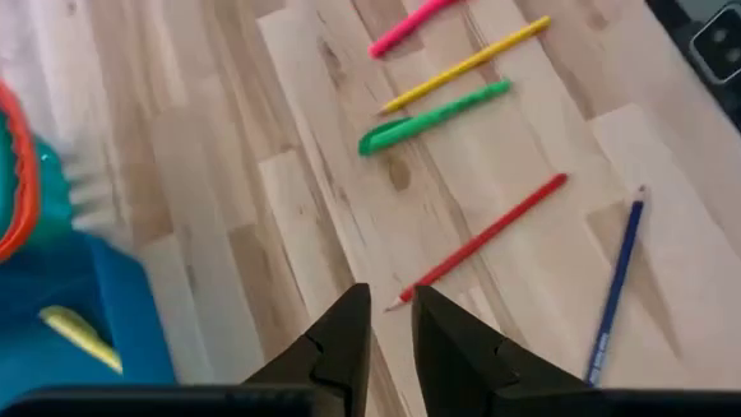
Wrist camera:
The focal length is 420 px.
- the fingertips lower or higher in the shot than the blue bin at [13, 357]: higher
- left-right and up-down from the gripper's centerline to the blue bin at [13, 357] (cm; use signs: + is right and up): (-31, -17)
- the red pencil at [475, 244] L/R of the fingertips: right
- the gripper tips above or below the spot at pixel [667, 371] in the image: above
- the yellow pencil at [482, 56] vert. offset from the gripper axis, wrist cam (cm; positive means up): 8
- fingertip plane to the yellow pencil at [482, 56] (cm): 29
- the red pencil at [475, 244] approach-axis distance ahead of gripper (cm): 21
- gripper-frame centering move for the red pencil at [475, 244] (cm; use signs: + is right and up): (8, -6)
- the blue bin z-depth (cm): 35
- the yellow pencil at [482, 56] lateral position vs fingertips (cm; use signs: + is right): 10
